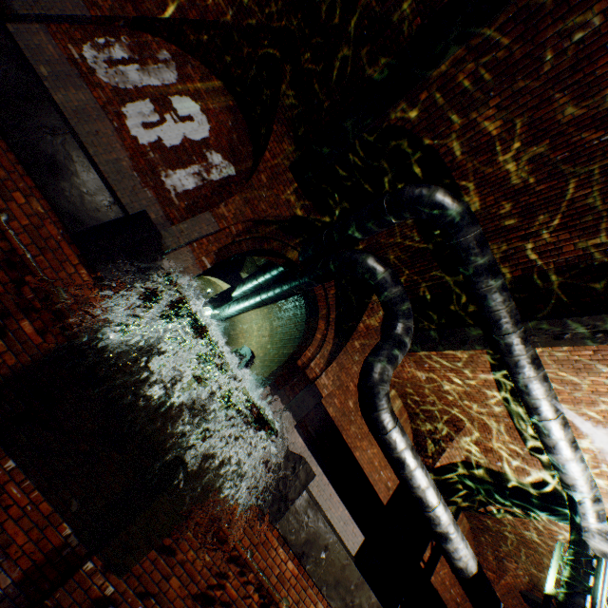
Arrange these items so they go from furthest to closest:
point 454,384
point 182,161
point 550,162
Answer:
point 454,384 → point 182,161 → point 550,162

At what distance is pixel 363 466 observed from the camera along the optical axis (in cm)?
868

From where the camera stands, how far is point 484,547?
10.5m

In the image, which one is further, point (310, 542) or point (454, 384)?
point (454, 384)

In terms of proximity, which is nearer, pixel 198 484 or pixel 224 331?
pixel 198 484

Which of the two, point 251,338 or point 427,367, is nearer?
point 427,367

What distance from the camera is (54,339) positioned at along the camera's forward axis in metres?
3.64

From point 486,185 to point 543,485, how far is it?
287 inches

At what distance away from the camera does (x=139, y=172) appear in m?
6.62

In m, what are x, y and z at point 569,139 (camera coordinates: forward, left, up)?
(4.29, -3.75, 2.33)

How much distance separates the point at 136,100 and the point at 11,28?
217 centimetres

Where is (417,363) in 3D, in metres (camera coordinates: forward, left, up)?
(8.28, -3.09, -1.62)

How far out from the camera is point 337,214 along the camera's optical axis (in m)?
7.59

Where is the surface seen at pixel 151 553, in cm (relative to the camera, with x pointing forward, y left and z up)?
(382, 192, -313)

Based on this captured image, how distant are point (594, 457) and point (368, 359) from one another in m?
5.21

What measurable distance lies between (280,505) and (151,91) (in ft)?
29.5

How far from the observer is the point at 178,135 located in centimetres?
724

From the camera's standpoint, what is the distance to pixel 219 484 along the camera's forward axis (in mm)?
4395

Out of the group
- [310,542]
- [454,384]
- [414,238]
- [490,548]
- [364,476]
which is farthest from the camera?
[490,548]

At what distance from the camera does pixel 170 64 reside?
292 inches

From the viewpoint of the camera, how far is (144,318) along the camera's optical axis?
412 cm

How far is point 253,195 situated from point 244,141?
1.83 meters

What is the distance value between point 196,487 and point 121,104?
772 centimetres
